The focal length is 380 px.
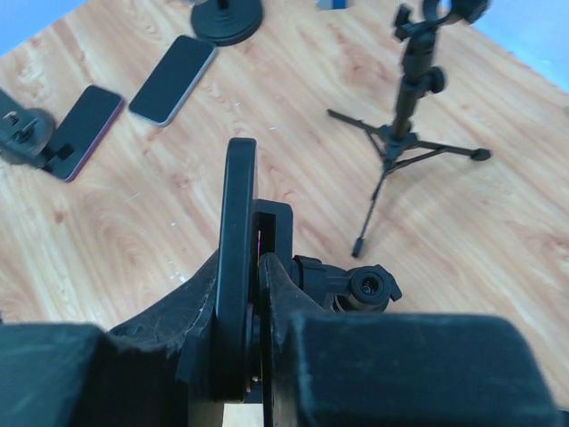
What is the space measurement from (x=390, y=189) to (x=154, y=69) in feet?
1.24

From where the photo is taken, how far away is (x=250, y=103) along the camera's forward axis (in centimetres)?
51.1

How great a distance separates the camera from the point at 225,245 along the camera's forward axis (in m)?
0.10

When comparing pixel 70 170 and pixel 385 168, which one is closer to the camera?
pixel 385 168

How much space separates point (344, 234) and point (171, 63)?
35.2cm

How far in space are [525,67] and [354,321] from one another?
567 millimetres

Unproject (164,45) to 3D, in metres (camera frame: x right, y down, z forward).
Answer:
(-0.183, -0.256, 0.568)

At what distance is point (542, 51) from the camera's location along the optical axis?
474 mm

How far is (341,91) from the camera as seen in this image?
0.50 meters

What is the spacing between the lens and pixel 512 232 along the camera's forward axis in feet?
1.36

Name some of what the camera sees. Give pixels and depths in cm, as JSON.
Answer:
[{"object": "phone", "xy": [238, 205], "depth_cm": 10.6}]

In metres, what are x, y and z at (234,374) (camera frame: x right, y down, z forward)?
(-0.012, 0.038, 0.090)

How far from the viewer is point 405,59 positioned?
286 millimetres

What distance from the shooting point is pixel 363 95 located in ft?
1.63

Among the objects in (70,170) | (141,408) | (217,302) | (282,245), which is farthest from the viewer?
(70,170)

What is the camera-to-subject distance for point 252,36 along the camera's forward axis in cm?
55.4

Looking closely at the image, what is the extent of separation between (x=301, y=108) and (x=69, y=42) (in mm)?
411

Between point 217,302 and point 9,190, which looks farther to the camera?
point 9,190
